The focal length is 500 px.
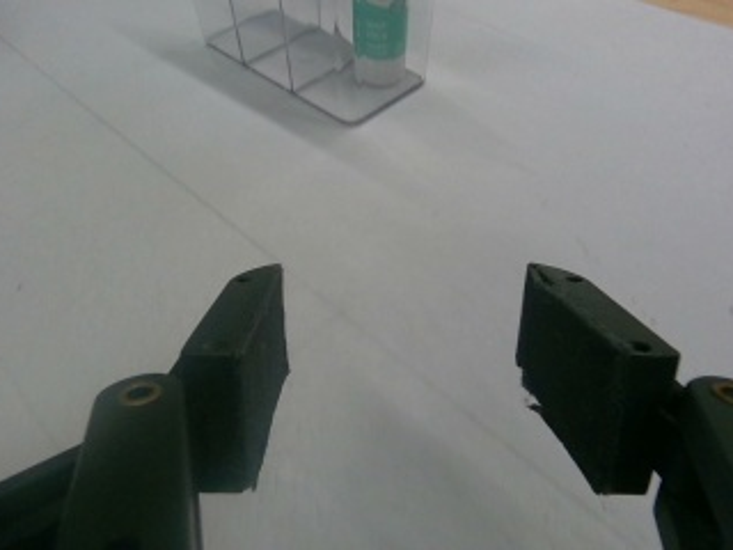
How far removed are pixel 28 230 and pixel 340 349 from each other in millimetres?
141

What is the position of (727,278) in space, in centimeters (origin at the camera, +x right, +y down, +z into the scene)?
(13.1, 0.1, 18.2)

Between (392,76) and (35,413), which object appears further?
(392,76)

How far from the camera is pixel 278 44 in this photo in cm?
26.7

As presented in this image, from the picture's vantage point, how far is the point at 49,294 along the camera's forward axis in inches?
7.05

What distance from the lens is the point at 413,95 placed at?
25.5 cm

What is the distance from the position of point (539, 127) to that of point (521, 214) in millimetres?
61

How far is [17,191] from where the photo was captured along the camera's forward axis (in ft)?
0.707

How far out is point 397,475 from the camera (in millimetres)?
140

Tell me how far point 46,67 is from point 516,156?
0.870 feet

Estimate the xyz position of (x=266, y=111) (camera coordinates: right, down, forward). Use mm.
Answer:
(-50, -82, 248)

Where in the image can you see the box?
(317, 51)

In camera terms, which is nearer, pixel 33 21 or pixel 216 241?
pixel 216 241

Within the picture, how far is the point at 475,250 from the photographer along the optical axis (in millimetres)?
191

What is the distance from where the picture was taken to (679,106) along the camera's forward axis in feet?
0.812

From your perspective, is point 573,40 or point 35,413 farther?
point 573,40

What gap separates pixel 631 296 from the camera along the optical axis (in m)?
0.178

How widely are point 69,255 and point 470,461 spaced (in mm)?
165
